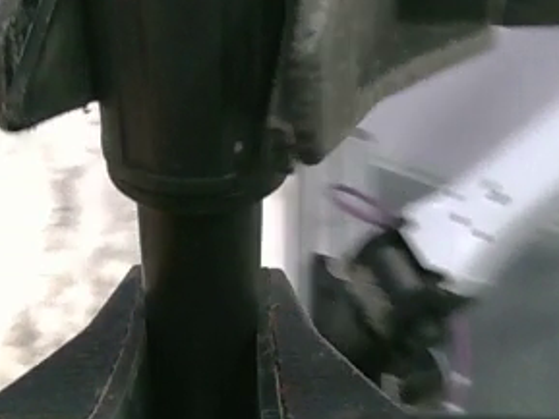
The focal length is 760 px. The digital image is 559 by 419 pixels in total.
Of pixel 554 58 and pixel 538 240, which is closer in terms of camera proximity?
pixel 554 58

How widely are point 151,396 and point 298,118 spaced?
0.114 ft

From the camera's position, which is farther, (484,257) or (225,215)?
(484,257)

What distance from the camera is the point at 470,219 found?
50.8cm

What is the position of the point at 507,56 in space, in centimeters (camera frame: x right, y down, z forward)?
(23.2, -15.6, 77.7)

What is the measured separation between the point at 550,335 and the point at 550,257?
123 mm

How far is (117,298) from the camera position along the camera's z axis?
0.12 m

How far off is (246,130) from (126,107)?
0.01 m

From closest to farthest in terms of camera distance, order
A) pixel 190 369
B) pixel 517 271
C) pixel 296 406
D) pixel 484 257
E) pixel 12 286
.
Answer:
pixel 296 406
pixel 190 369
pixel 484 257
pixel 12 286
pixel 517 271

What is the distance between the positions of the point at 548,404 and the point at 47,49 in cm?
71.7

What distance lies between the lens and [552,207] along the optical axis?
490mm

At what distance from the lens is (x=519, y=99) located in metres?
0.81

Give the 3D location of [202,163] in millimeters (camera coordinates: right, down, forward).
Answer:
(-10, -6, 95)

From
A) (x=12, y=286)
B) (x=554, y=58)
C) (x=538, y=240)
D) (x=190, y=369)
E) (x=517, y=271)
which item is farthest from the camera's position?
(x=538, y=240)

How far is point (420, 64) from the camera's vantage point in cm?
11.6

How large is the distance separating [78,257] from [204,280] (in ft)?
1.66

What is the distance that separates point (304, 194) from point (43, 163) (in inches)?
10.10

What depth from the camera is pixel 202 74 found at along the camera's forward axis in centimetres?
8.9

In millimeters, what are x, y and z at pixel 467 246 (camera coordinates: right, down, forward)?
(124, 24, 508)

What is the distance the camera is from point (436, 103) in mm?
824

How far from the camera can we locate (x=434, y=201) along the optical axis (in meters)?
0.53

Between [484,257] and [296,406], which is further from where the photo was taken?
[484,257]

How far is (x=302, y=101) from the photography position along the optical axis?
0.08 m
